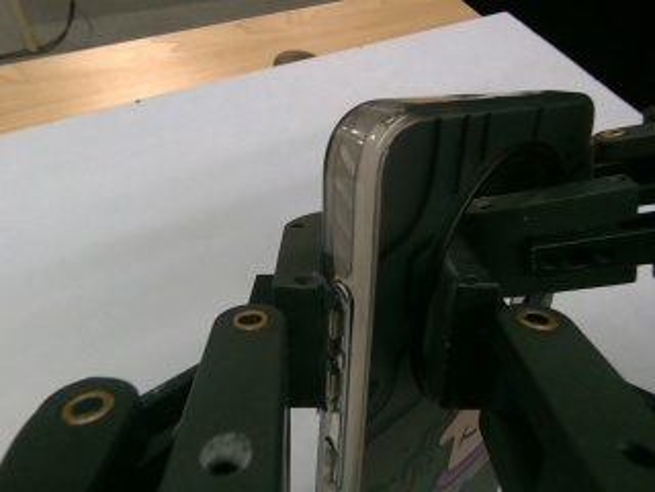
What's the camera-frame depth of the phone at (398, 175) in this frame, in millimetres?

72 millimetres

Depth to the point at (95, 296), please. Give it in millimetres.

231 millimetres

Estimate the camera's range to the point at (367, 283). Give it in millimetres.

76 millimetres

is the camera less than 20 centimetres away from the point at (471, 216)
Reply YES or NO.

YES

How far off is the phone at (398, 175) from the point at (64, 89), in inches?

14.2 inches

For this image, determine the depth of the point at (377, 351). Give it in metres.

0.082 metres

